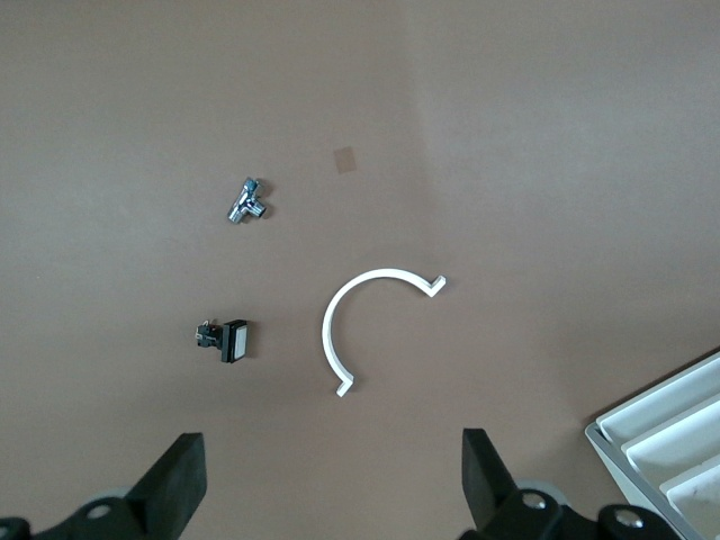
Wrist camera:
1. Depth reading at the spot at (108,120)? Give it in centimeters. Answer in JSON.
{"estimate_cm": 55.4}
2. How far into the scene is the spot at (699,352), counting from the camera? Give it in centimeters. Answer in JSON.
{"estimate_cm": 53.8}
3. Could you estimate how far the spot at (255,197) is from the camera? Give it in centimeters. Answer in JSON.
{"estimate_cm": 54.5}
4. Where along the depth axis is the spot at (381,375), counting from the camera? Give it in centimeters. Answer in JSON.
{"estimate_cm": 56.6}
5. please estimate depth for the spot at (358,273)
Give it in centimeters. Answer in JSON.
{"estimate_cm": 55.5}
6. Find the distance between the spot at (539,147) and the camera. Give it in centimeters. Answer in JSON.
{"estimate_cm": 52.5}
